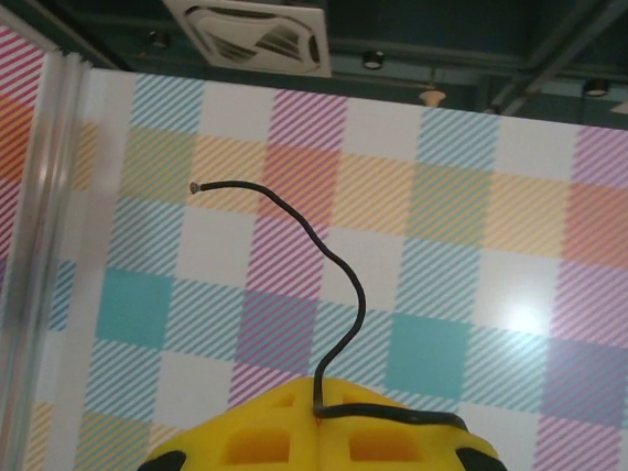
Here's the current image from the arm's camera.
Work out how far the spot at (x=512, y=55) is from the camera's viewpoint. Answer: 114.0 inches
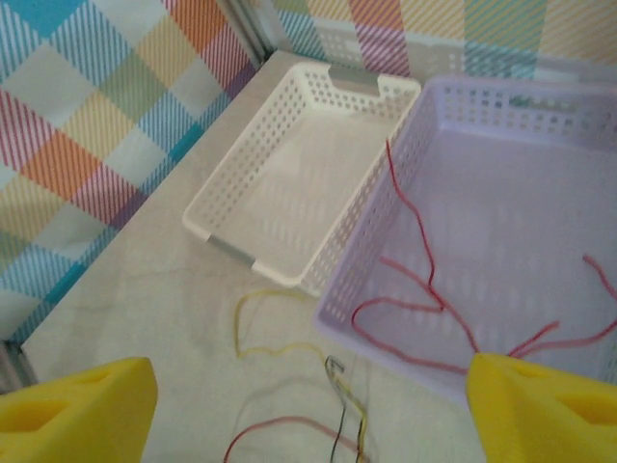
Work out how far the spot at (x=92, y=231) is from the camera's viewpoint. Answer: 27.2 inches
